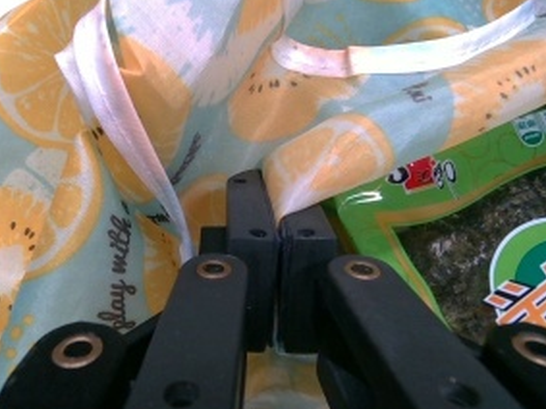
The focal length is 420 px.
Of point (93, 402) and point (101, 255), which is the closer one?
point (93, 402)

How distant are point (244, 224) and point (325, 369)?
0.102 feet

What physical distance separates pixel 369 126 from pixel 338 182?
0.01m

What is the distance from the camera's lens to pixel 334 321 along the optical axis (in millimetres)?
76

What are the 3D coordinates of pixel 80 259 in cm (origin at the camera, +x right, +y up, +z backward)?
(-4.5, -1.3, -9.3)

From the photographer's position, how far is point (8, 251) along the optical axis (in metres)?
0.12

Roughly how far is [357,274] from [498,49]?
0.221 ft

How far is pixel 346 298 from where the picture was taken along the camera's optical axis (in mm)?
69

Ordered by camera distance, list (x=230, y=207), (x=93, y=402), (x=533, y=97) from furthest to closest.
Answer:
(x=533, y=97)
(x=230, y=207)
(x=93, y=402)

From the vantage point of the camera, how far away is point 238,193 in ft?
0.31

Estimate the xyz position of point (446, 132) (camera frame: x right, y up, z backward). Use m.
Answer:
(0.041, 0.017, -0.104)

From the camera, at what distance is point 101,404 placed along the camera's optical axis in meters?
0.05

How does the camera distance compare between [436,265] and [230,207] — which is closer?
[230,207]

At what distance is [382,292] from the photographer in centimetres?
7.0

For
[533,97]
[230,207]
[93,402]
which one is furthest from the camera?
[533,97]

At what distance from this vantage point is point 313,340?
8.5 centimetres

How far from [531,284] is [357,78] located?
70 millimetres

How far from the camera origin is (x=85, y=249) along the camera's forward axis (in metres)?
0.09

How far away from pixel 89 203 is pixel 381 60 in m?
0.08

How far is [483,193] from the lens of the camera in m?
0.12

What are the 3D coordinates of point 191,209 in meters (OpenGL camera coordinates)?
(-0.021, -0.001, -0.104)
